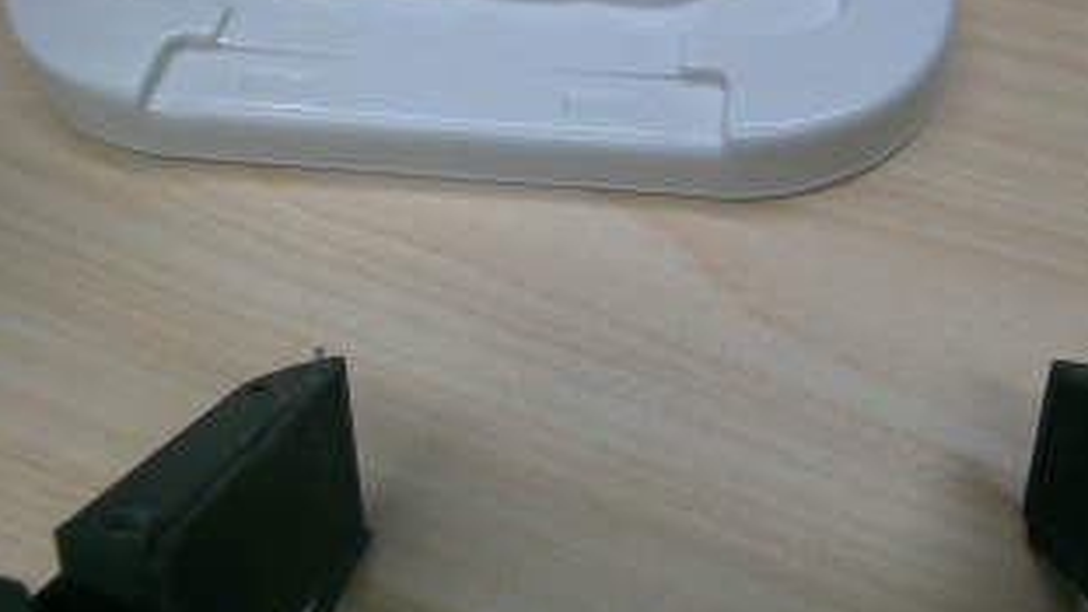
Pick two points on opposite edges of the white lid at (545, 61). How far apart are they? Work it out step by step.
Physical size ≈ 14.7 cm
Opposite edges: (33, 61), (942, 61)
Apparent size = 942 − 33 = 909 px
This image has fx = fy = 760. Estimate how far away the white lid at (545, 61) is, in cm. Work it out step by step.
Distance = focal length × physical size ÷ apparent size = 760 × 14.7 ÷ 909 = 12.3 cm
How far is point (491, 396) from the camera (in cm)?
10.8
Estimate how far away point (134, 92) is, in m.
0.120
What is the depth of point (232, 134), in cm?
12.2
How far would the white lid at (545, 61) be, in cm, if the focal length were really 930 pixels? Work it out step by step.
Distance = focal length × physical size ÷ apparent size = 930 × 14.7 ÷ 909 = 15.0 cm
